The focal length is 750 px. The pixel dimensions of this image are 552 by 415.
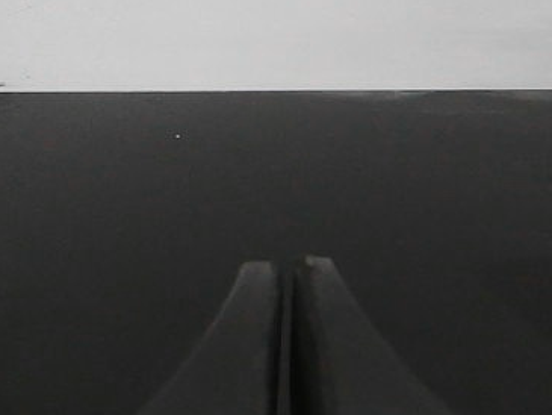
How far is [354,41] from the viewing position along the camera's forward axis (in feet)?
2.811

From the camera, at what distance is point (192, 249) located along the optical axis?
59.3 cm

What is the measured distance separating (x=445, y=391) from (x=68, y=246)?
308 millimetres

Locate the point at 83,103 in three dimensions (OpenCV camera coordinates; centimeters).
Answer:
(-21.9, -11.8, 84.7)

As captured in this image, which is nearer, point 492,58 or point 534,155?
point 534,155

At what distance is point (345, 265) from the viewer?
1.877ft

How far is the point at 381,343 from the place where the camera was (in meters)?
0.093

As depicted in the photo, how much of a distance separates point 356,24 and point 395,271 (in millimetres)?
382

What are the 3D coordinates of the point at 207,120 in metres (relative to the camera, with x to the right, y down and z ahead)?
(-0.074, -0.094, 0.804)

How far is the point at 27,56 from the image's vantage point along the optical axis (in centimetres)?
86.2

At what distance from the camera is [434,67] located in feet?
2.873

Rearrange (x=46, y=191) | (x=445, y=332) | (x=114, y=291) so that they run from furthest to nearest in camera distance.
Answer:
(x=46, y=191)
(x=114, y=291)
(x=445, y=332)

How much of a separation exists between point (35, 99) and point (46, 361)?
45.2 cm

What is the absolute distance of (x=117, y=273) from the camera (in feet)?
1.856

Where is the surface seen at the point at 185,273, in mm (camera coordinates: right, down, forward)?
(-67, 48, 563)

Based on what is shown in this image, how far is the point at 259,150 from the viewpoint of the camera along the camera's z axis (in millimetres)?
740

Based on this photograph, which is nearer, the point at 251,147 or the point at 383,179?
the point at 383,179

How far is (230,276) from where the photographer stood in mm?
561

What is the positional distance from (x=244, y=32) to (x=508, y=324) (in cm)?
47.7

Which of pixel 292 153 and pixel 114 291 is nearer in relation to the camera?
pixel 114 291

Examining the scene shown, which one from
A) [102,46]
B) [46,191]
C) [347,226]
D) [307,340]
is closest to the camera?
[307,340]

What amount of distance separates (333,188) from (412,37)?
0.277 m

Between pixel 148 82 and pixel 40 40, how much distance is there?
0.132m
